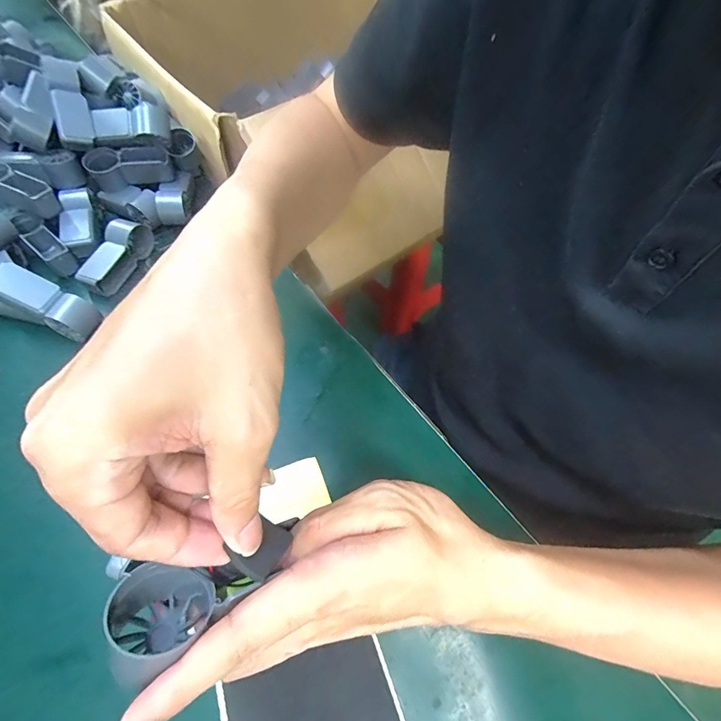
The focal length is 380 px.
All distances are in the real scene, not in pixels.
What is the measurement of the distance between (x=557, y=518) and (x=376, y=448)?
6.54 inches

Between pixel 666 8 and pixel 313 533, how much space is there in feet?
0.884

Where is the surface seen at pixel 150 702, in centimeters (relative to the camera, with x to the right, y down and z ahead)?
(-7.6, 12.3, 13.8)

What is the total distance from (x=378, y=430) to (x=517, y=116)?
258mm

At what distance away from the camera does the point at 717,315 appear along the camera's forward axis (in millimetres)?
185

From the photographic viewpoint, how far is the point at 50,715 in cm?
24.2

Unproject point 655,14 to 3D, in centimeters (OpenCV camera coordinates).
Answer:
(12.2, -14.4, 15.9)

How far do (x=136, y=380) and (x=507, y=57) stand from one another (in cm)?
24.6

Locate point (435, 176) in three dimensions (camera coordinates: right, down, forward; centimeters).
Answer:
(10.3, -25.2, 52.6)

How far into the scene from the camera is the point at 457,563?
0.185 m

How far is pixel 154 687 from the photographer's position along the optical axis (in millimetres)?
141

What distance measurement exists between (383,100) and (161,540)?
11.51 inches

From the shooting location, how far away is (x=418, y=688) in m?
0.258

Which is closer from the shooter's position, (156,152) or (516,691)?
(516,691)

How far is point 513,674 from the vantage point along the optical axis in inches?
10.35

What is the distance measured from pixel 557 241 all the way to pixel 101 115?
0.530 m

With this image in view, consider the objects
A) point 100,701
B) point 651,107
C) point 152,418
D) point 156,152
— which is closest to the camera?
point 152,418

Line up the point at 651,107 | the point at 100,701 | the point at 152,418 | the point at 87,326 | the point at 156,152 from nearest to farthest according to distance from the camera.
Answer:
the point at 152,418
the point at 651,107
the point at 100,701
the point at 87,326
the point at 156,152

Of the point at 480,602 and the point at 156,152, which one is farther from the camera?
the point at 156,152

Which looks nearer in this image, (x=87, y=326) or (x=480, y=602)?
(x=480, y=602)

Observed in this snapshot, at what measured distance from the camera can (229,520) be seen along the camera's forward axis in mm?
157

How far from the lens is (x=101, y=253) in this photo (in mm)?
423

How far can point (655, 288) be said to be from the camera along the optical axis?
0.664 ft
